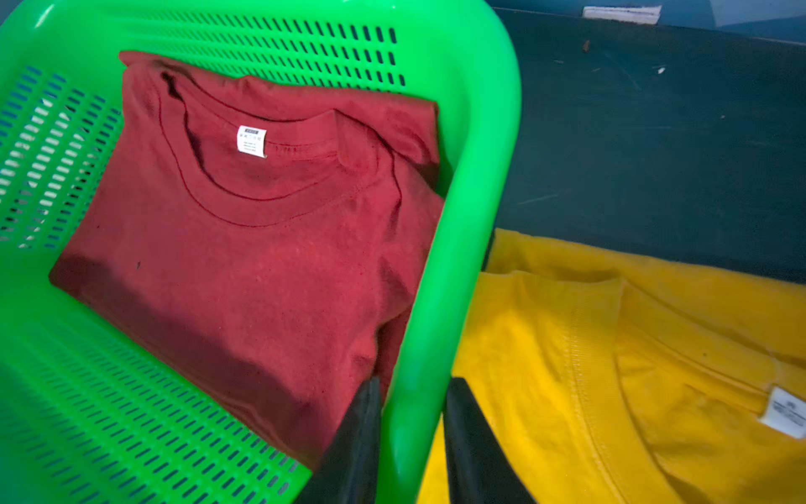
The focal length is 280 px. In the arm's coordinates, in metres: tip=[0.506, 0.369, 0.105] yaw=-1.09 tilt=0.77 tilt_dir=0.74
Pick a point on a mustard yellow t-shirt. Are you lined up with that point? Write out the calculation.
Mustard yellow t-shirt: pixel (622, 359)
Going straight down, the gripper lands at: (402, 405)
Gap right in the image ~ 0.097 m
Gap up in the image ~ 0.009 m
Image right, in the arm's axes = (cos(yaw), sin(yaw)) = (cos(-1.09), sin(-1.09)) = (0.462, -0.887)
Image up, in the arm's axes = (-sin(yaw), cos(yaw)) = (0.887, 0.462)
Move = gap right * image right + gap up * image up = 0.097 * (0.462, -0.887) + 0.009 * (0.887, 0.462) = (0.053, -0.082) m
Goal = tip + move = (0.506, 0.369) + (0.053, -0.082) = (0.559, 0.287) m
Length of the move = sqrt(0.053**2 + (-0.082)**2) = 0.098 m
Lined up (within 0.02 m)? 0.098 >= 0.02, so no
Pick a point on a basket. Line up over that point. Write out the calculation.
Basket: pixel (113, 433)
Going straight down, the gripper lands at: (402, 405)
Gap right in the image ~ -0.152 m
Gap up in the image ~ -0.025 m
Image right, in the arm's axes = (cos(yaw), sin(yaw)) = (cos(-1.09), sin(-1.09)) = (0.462, -0.887)
Image up, in the arm's axes = (-sin(yaw), cos(yaw)) = (0.887, 0.462)
Move = gap right * image right + gap up * image up = -0.152 * (0.462, -0.887) + (-0.025) * (0.887, 0.462) = (-0.092, 0.123) m
Goal = tip + move = (0.506, 0.369) + (-0.092, 0.123) = (0.414, 0.492) m
Length of the move = sqrt((-0.092)**2 + 0.123**2) = 0.154 m
Lined up before the move (within 0.02 m)? 0.154 >= 0.02, so no
